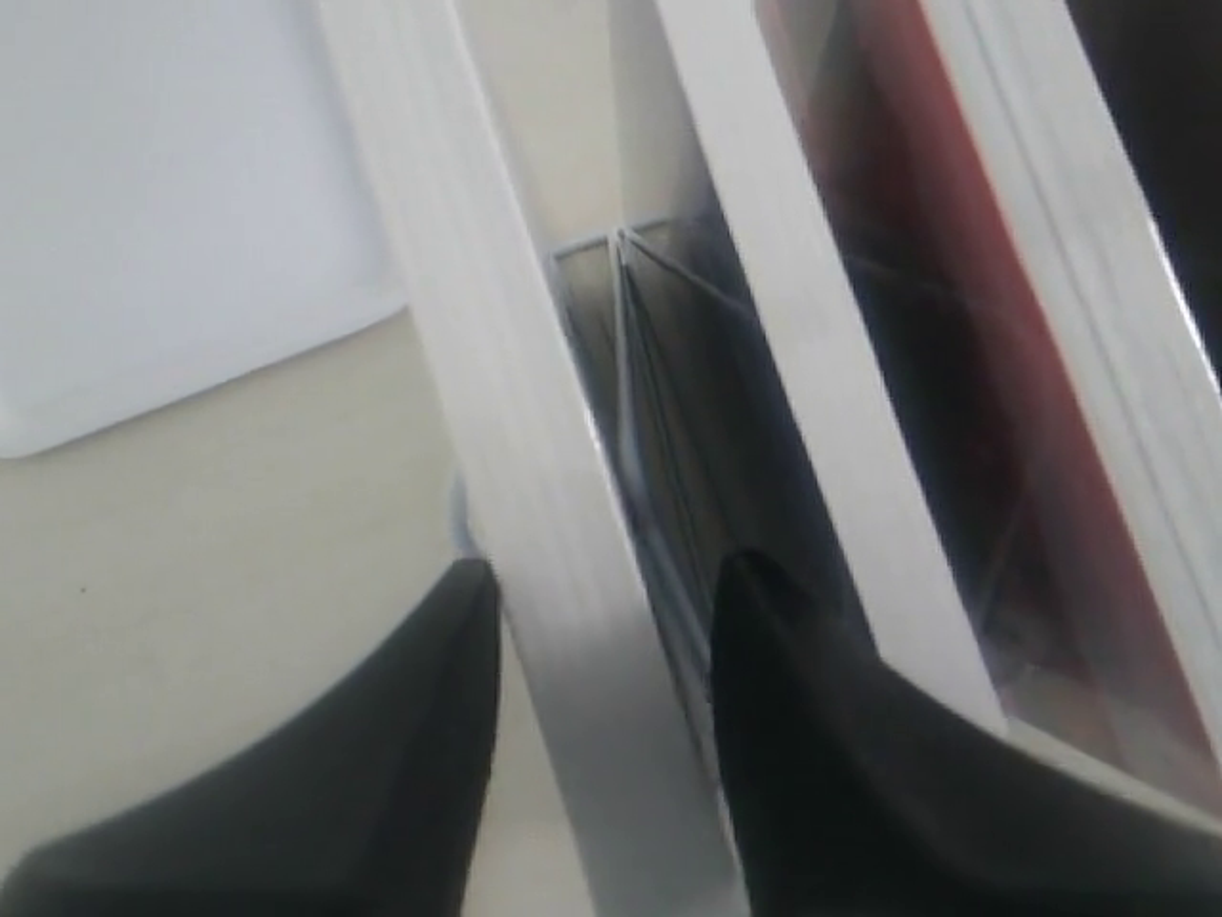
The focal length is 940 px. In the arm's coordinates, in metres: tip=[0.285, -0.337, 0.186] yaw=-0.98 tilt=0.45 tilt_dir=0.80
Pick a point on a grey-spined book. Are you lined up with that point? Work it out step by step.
Grey-spined book: at (535, 478)
Going straight down, the gripper lands at: (620, 666)
Error right in the image: about -0.010 m
Error up in the image: about 0.024 m
Image right, in the arm's axes = (cos(yaw), sin(yaw)) = (cos(-0.98), sin(-0.98)) = (0.557, -0.830)
Image up, in the arm's axes = (-sin(yaw), cos(yaw)) = (0.830, 0.557)
Move = error right * image right + error up * image up = -0.010 * (0.557, -0.830) + 0.024 * (0.830, 0.557) = (0.014, 0.022) m
Goal = tip + move = (0.285, -0.337) + (0.014, 0.022) = (0.299, -0.315) m
Distance to move = sqrt(0.014^2 + 0.022^2) = 0.026 m
Lined up (within 0.02 m)? 0.026 >= 0.02, so no
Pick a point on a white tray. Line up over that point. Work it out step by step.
White tray: at (172, 190)
Going straight down, the gripper lands at: (620, 666)
Error right in the image: about -0.187 m
Error up in the image: about 0.135 m
Image right, in the arm's axes = (cos(yaw), sin(yaw)) = (cos(-0.98), sin(-0.98)) = (0.557, -0.830)
Image up, in the arm's axes = (-sin(yaw), cos(yaw)) = (0.830, 0.557)
Move = error right * image right + error up * image up = -0.187 * (0.557, -0.830) + 0.135 * (0.830, 0.557) = (0.008, 0.230) m
Goal = tip + move = (0.285, -0.337) + (0.008, 0.230) = (0.293, -0.107) m
Distance to move = sqrt(0.008^2 + 0.230^2) = 0.230 m
Lined up before moving (within 0.02 m)? 0.230 >= 0.02, so no
